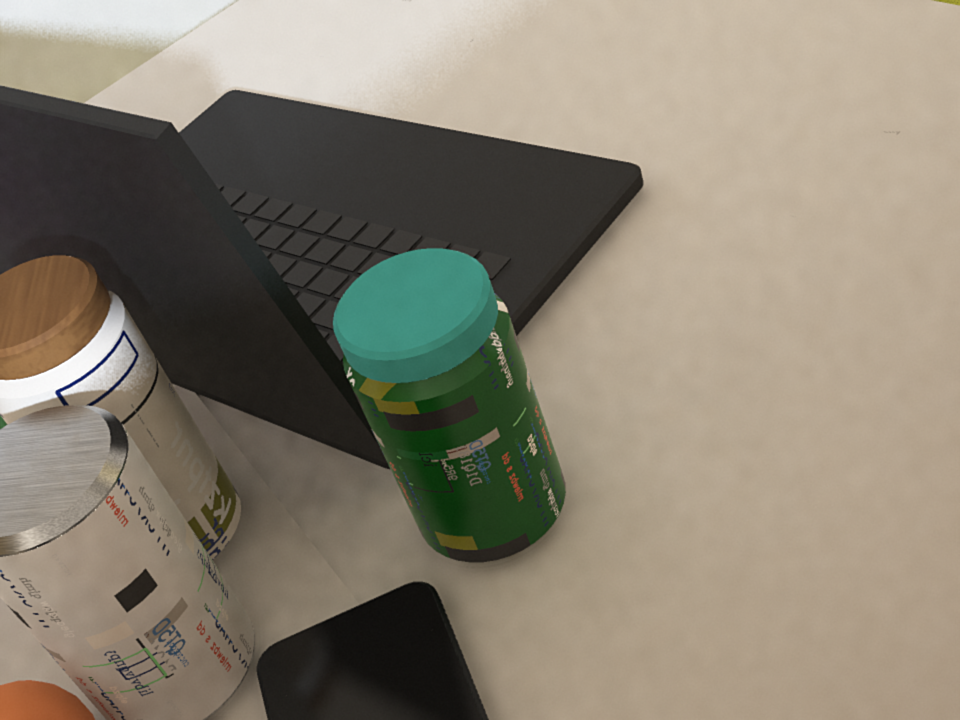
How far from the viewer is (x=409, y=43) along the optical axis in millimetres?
839

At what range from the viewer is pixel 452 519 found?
487mm

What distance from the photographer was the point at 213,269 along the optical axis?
1.561 ft

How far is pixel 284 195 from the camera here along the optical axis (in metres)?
0.720

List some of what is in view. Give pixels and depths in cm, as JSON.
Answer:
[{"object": "laptop", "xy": [304, 219], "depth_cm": 69.5}]

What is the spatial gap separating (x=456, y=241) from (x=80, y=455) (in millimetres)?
265

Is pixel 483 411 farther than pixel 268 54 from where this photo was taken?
No

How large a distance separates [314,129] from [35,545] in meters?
0.408

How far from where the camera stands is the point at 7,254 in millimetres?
616

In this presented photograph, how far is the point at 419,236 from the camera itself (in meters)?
0.656

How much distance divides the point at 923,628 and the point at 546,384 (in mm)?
199

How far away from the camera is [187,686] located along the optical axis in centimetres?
47.1

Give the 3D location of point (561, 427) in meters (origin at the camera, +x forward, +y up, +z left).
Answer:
(0.553, -0.029, -0.035)

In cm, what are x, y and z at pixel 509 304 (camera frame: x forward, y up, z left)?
(59.9, 2.6, -1.4)

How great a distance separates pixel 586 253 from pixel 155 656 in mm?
286

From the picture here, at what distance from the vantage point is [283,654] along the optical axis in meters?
0.492

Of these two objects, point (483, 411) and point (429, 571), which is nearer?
point (483, 411)
